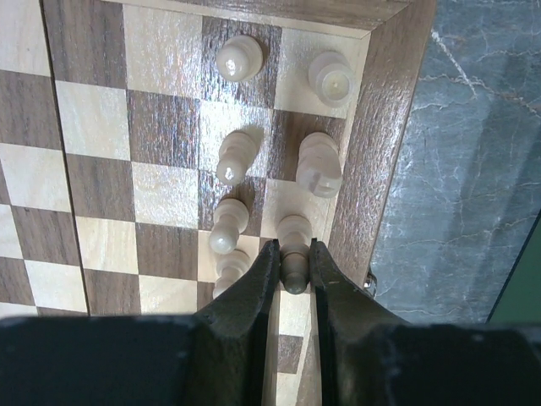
camera range to point [199, 179] ... 0.166 metres
est. distance point [199, 179] to point [517, 82] ... 0.152 metres
farther from lens, point [205, 259] or point [379, 104] ... point [205, 259]
point [517, 82] depth (from camera) ... 0.158 metres
point [368, 264] vs point [117, 57] nearer ... point [117, 57]
